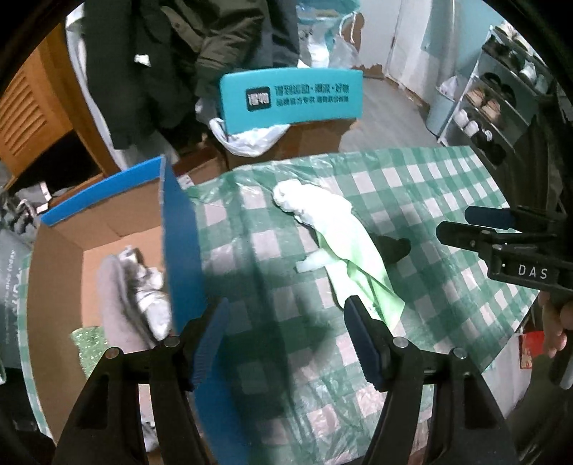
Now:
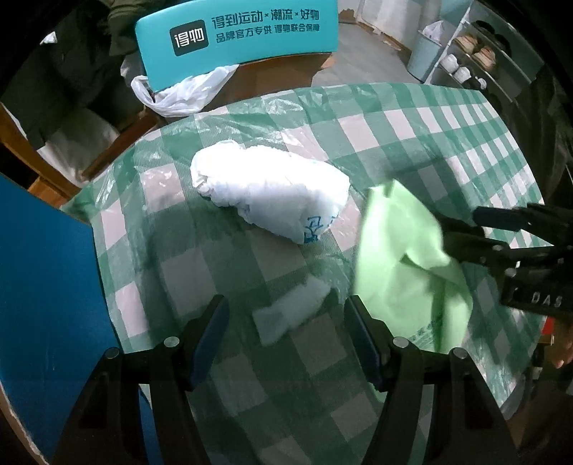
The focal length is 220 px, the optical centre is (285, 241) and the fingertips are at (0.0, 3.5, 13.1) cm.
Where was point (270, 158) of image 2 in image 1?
[315, 191]
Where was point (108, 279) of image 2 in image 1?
[205, 243]
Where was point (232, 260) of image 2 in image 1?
[290, 240]
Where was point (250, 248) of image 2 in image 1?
[299, 235]
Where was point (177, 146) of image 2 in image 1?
[261, 177]
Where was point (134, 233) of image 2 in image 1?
[234, 218]
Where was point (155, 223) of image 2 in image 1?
[250, 214]
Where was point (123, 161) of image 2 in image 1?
[225, 178]
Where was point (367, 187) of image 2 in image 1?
[365, 214]
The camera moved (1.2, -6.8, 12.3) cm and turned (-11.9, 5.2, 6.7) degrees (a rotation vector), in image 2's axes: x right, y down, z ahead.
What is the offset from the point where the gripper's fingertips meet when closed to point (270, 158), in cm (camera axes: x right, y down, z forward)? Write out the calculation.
In image 1: (315, 191)
Lens distortion: small
Without the rotation = (315, 191) rotated by (11.9, -5.2, -6.7) degrees = (287, 138)
Shift in y = 138 - 158 = -20 px
Pixels from centre = 138 - 241 = -103 px
Depth = (focal length * move down - pixels from centre * move ahead) / shift = (220 * (-6.8) - (-103) * 12.3) / (-20) = (-1496 - (-1266.9)) / (-20) = -229.1 / (-20) = 11.5 cm
Right of the camera ≈ -0.8 cm
Down from the camera ≈ -4.5 cm
From the fingertips = (right, down, depth) - fingertips = (-0.8, -4.5, 11.5) - (0.0, 3.5, 13.1) = (-0.8, -8.0, -1.6) cm
Between the fingers? no
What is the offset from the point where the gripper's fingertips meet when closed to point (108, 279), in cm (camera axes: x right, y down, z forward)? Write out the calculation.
In image 1: (205, 243)
Lens distortion: too large to triangulate
Depth ≈ 12.7 cm
Right of the camera ≈ -13.7 cm
Down from the camera ≈ 3.0 cm
From the fingertips = (right, down, depth) - fingertips = (-13.7, 3.0, 12.7) - (0.0, 3.5, 13.1) = (-13.7, -0.5, -0.4) cm
Between the fingers? no
